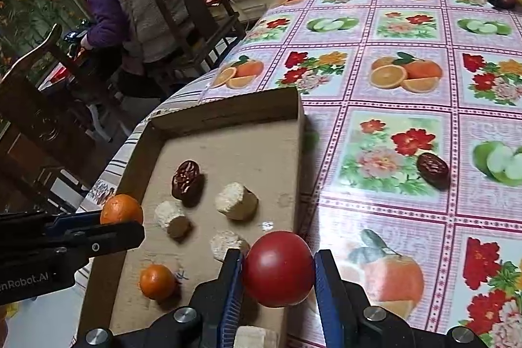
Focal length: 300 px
Report x, y, z in cm for the dark date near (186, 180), relative to the camera, with axes x right, y down, z forward. Answer: -9.3, 0.0, 30.1
